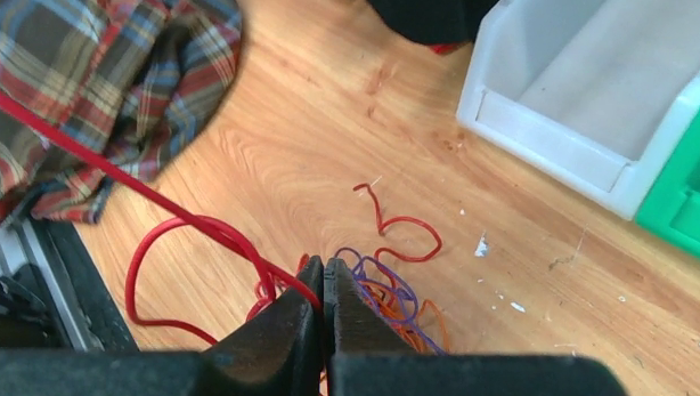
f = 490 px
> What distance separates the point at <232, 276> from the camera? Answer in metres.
0.370
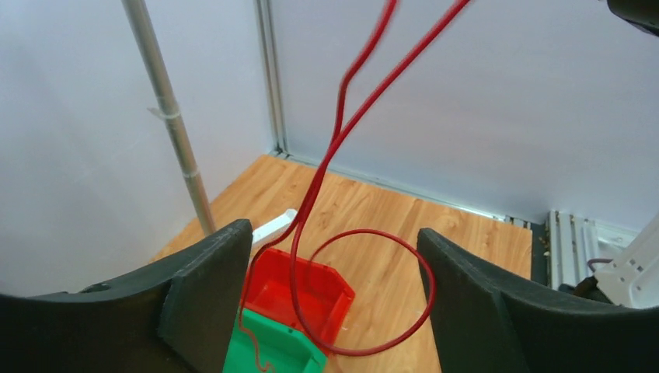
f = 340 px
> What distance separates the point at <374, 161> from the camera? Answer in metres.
0.914
